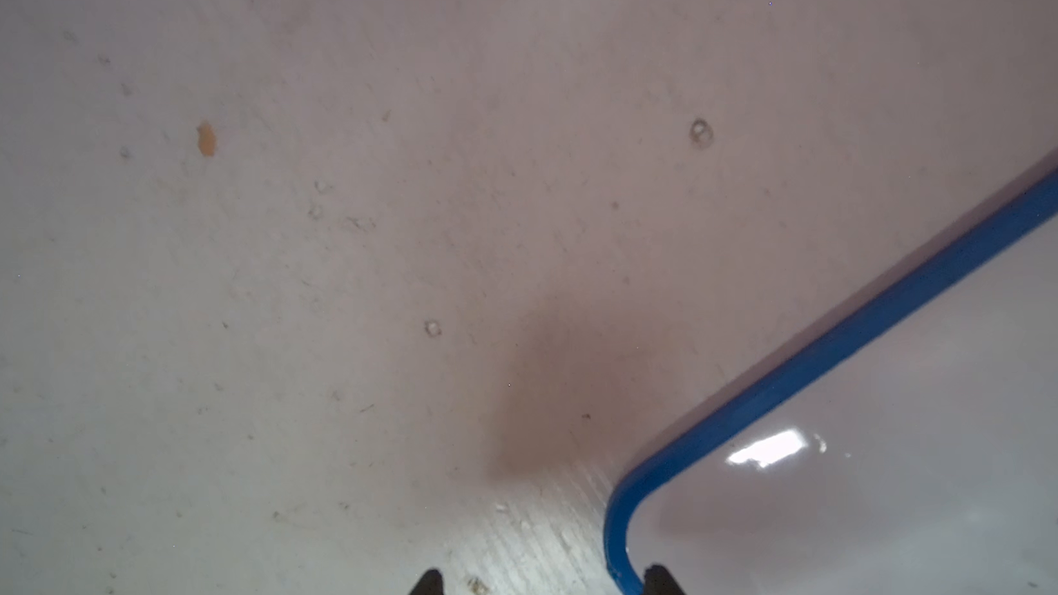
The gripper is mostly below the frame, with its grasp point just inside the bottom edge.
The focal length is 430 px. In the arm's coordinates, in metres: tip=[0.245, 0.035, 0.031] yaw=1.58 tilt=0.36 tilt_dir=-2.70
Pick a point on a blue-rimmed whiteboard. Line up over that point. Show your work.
Blue-rimmed whiteboard: pixel (915, 525)
Going straight down, the gripper lands at: (566, 529)
Error right in the image ≈ 0.084 m
Error up in the image ≈ 0.009 m
Image right, in the arm's axes = (cos(yaw), sin(yaw)) = (cos(1.58), sin(1.58)) = (-0.009, 1.000)
Image up, in the arm's axes = (-sin(yaw), cos(yaw)) = (-1.000, -0.009)
Move = error right × image right + error up × image up = 0.084 × (-0.009, 1.000) + 0.009 × (-1.000, -0.009) = (-0.010, 0.084) m
Target = tip + move = (0.245, 0.035) + (-0.010, 0.084) = (0.235, 0.119) m
Distance to move = √((-0.010)² + 0.084²) = 0.085 m
Lined up already (within 0.02 m)? 0.085 ≥ 0.02, so no
